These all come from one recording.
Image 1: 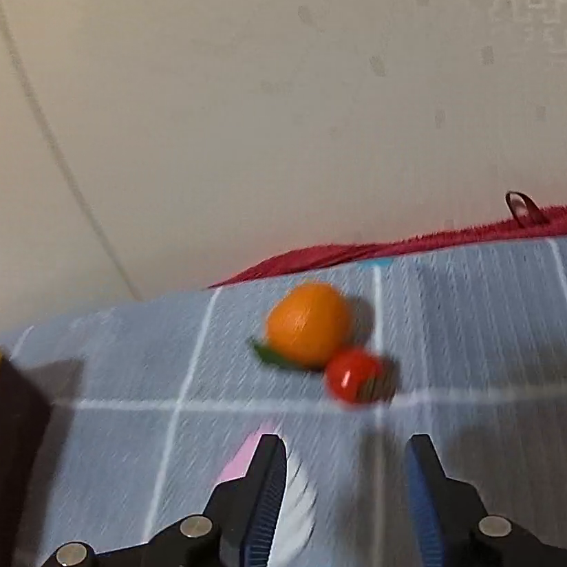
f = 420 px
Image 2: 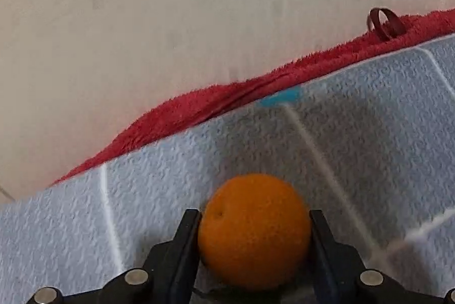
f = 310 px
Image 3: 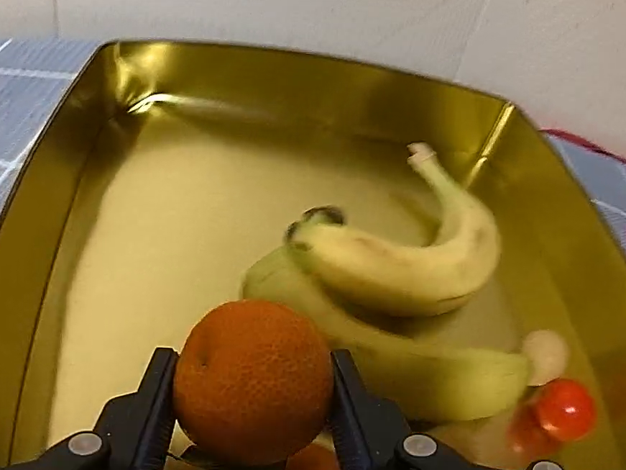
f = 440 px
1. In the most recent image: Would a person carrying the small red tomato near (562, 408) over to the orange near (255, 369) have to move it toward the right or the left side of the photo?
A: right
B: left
B
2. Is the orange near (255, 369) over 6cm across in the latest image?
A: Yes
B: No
B
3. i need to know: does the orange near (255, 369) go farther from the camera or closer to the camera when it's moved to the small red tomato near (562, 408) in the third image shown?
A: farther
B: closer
A
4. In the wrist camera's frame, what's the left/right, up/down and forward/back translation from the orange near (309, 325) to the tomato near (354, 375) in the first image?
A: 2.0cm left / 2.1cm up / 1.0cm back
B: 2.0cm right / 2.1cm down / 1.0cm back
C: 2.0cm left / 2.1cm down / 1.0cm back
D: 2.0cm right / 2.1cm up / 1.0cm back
B
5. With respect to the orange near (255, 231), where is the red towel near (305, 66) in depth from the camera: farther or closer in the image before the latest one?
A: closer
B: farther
B
